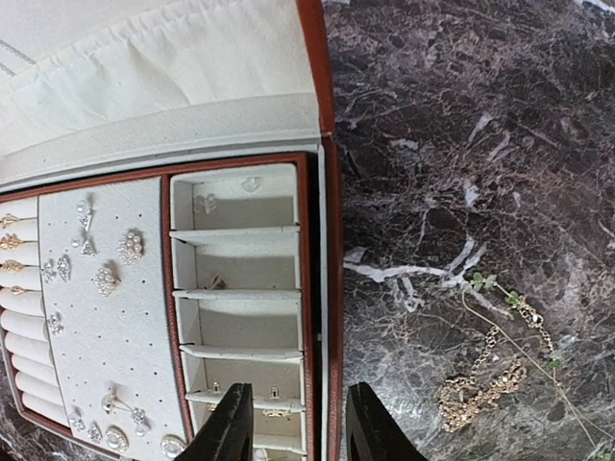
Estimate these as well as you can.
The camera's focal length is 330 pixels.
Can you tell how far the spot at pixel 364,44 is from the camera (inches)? 6.9 in
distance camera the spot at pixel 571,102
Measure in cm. 15.3 cm
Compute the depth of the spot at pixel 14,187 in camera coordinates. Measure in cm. 15.1 cm
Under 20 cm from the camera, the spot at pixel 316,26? yes
